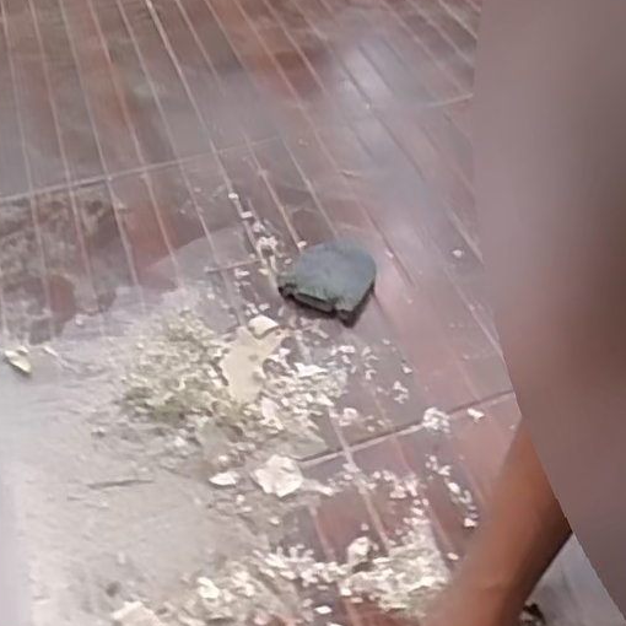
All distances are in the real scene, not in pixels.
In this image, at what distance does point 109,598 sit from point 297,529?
0.13m

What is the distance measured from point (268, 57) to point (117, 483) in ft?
2.19

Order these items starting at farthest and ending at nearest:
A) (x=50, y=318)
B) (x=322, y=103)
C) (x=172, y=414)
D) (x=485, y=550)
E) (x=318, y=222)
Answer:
(x=322, y=103)
(x=318, y=222)
(x=50, y=318)
(x=172, y=414)
(x=485, y=550)

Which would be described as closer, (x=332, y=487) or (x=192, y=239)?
(x=332, y=487)

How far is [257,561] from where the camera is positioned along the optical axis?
509 millimetres

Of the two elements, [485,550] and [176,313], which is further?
[176,313]

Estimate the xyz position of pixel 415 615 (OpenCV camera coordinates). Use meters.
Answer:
(0.068, 0.199, 0.485)

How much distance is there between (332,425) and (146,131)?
1.505ft

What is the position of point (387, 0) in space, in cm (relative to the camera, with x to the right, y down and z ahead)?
(11.2, -47.2, 107.1)

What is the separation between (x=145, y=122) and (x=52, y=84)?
0.22m

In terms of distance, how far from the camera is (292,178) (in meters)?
0.79

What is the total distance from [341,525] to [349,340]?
0.553 ft

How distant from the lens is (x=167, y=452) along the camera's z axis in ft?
1.85

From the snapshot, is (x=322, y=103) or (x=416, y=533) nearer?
(x=416, y=533)

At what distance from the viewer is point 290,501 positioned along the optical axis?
0.54 metres

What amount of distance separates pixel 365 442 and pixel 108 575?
0.21 meters

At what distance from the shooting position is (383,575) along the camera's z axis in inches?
19.78

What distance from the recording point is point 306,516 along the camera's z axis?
53.1 cm

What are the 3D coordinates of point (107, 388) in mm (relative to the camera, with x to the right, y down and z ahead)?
(-169, 62, 603)

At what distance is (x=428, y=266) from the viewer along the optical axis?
698 mm

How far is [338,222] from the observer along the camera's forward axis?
2.406 feet

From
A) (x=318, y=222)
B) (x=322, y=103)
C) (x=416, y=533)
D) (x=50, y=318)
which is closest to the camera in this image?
(x=416, y=533)

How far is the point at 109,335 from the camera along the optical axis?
64.4cm
